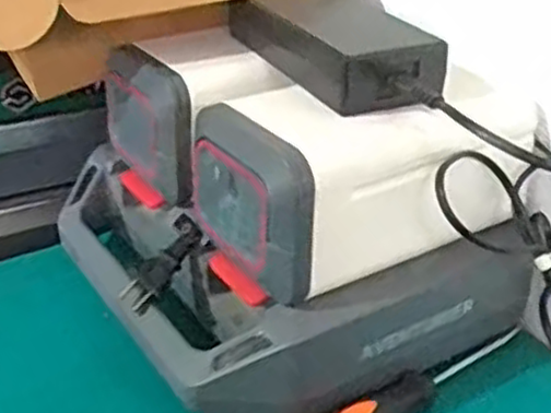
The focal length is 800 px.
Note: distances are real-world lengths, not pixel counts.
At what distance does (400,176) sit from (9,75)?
1.180 ft

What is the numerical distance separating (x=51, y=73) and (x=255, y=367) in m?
0.27

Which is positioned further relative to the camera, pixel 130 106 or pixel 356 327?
pixel 130 106

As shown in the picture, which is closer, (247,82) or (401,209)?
(401,209)

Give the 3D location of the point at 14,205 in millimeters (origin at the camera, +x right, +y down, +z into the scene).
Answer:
(-232, 0, 702)

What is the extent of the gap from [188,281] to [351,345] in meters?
0.12

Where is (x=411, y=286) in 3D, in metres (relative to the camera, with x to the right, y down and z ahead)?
(0.082, 0.048, 0.482)

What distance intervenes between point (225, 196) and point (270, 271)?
0.05 metres

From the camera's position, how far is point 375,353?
0.47 metres

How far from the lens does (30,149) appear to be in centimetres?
69.0

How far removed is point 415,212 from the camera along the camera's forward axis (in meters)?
0.47

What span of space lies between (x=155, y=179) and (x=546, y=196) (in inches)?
10.15

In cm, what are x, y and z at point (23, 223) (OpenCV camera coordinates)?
(-22.6, 1.5, 70.9)

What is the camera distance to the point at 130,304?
19.75 inches

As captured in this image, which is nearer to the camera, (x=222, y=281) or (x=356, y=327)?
(x=356, y=327)

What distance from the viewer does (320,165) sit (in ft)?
1.36

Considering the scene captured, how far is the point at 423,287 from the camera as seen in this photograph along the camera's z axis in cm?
48.6

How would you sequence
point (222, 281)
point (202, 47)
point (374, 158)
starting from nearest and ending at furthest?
point (374, 158)
point (222, 281)
point (202, 47)

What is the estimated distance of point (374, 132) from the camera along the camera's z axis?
445mm

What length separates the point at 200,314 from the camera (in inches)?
20.39

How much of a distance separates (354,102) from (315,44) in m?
0.10

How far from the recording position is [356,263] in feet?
1.51

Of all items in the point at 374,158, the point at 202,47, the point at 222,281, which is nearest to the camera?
the point at 374,158
